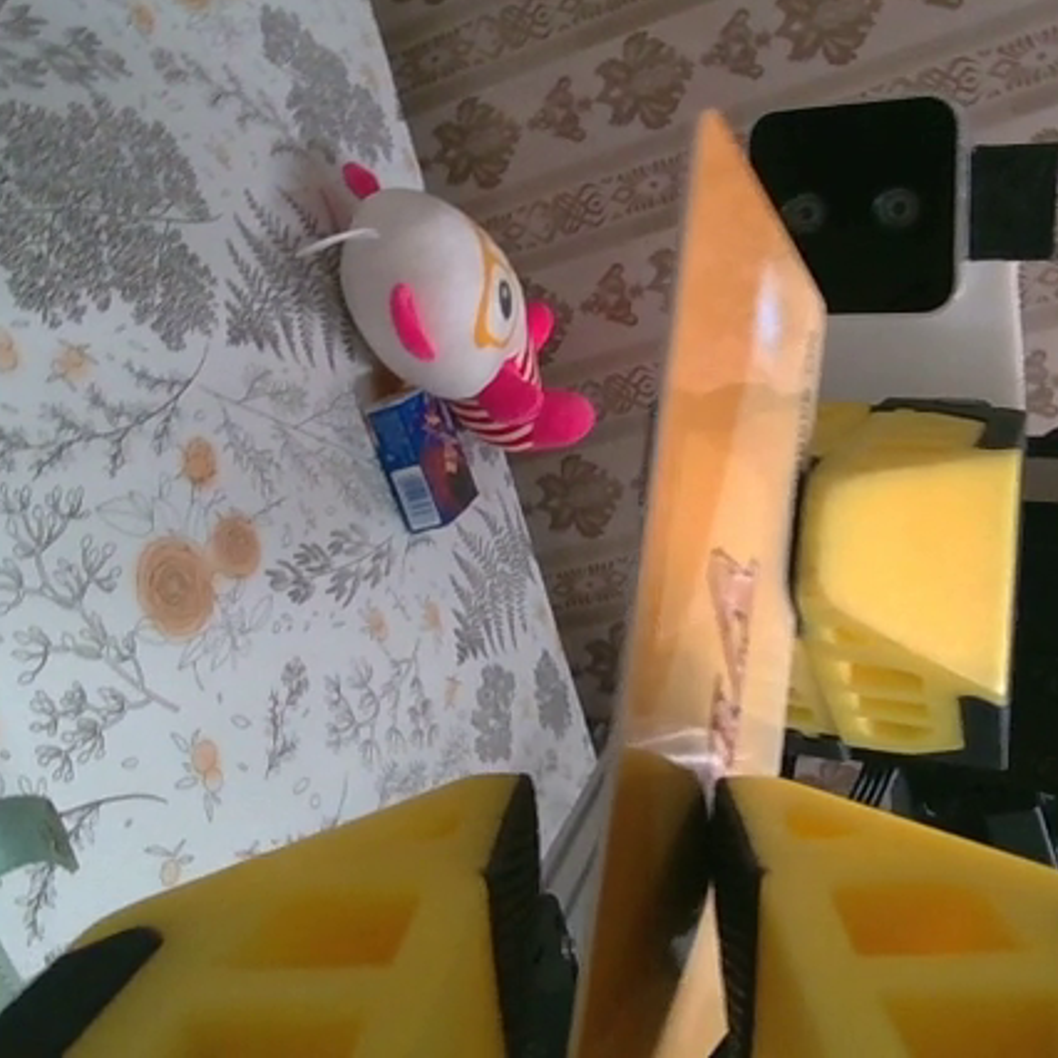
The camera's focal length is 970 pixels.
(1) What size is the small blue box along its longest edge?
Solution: 7.6 cm
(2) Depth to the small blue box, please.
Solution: 52.7 cm
